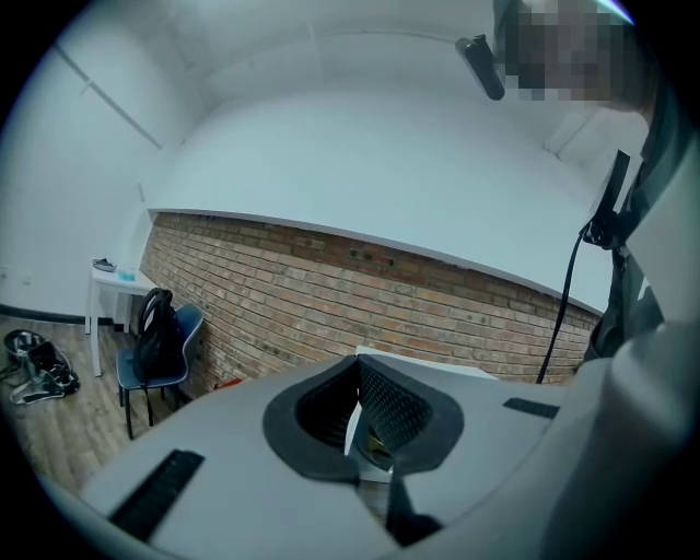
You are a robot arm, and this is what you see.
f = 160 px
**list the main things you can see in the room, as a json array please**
["brick wall", "white table", "blue chair", "black backpack", "wood-look floor", "pile of dark gear on the floor", "person", "black cable"]

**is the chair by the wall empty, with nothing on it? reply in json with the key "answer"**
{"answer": "no"}

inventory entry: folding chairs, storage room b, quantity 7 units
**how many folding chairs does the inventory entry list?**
it lists 7 units.

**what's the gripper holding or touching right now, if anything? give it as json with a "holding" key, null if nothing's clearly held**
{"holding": null}

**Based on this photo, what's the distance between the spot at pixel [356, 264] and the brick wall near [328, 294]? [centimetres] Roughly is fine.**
20

